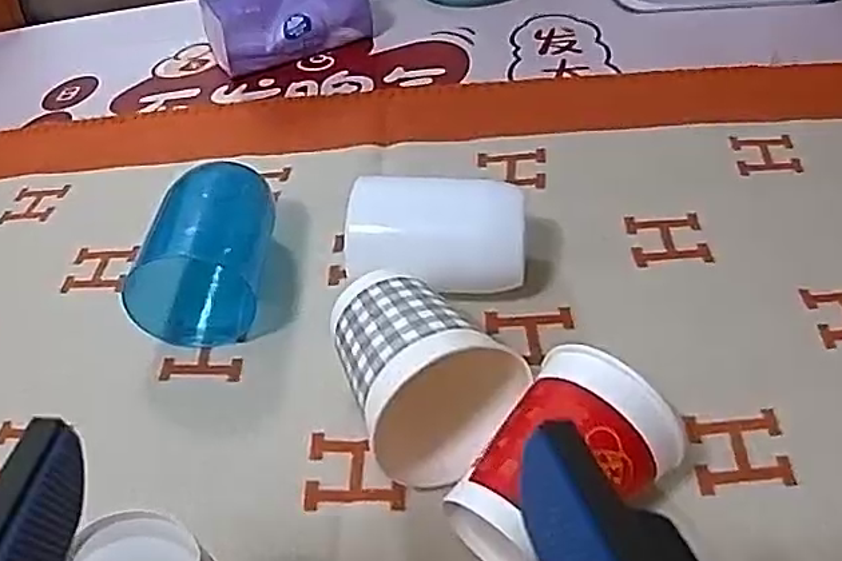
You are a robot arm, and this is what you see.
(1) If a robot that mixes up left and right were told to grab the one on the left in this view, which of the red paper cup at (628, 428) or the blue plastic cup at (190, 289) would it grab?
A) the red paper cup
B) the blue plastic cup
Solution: A
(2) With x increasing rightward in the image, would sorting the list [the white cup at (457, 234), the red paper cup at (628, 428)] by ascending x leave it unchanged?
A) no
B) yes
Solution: B
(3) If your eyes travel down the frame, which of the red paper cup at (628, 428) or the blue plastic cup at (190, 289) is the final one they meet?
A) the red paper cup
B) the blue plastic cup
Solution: A
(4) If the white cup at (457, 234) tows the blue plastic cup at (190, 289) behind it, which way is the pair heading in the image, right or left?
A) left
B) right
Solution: B
